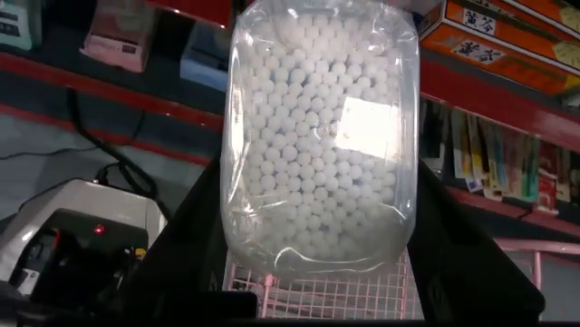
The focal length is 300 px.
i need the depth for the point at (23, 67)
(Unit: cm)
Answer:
Depth: 63.6 cm.
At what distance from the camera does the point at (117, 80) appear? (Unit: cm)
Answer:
65.2 cm, roughly.
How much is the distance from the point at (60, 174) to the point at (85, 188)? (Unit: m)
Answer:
0.310 m or so.
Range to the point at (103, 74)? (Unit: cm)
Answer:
It's roughly 64.7 cm from the lens.
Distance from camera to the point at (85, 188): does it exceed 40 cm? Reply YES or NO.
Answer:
YES
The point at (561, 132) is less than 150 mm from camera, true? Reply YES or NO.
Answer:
NO
